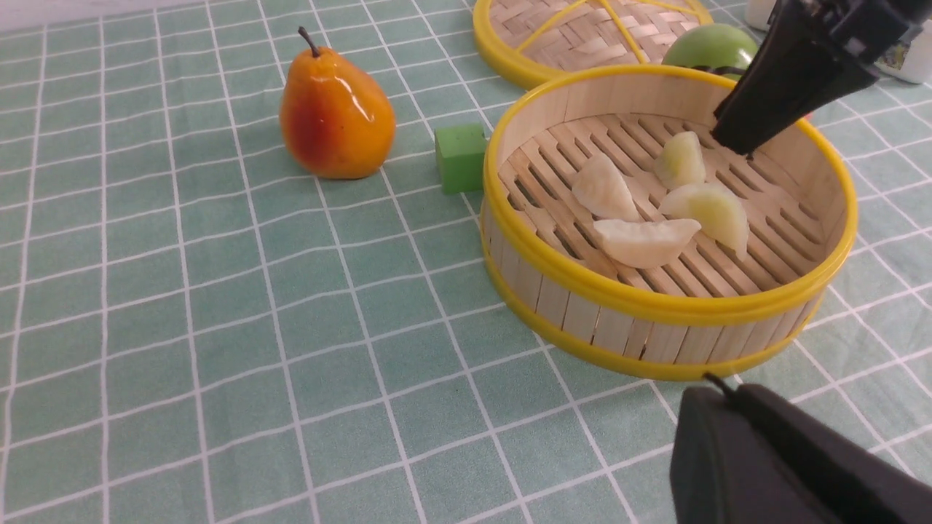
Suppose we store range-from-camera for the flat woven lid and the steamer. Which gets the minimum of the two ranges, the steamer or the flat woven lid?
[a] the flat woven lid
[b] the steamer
b

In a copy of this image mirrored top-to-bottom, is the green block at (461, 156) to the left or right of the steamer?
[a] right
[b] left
b

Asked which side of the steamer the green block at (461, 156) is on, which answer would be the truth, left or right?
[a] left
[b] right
a

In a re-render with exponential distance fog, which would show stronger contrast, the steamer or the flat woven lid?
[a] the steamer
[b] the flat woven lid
a

